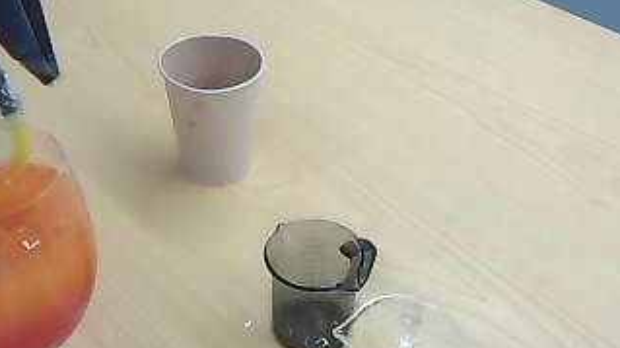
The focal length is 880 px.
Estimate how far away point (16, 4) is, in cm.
35.7
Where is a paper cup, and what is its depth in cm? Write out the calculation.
Pixel: (208, 70)
Edges: (211, 35), (211, 183)
Size in pixels = 183 - 35 = 148 px
True size: about 10.9 cm
Depth = focal length * true size / size in pixels = 880 * 10.9 / 148 = 64.8 cm
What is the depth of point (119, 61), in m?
0.795
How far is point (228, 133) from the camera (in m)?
0.624
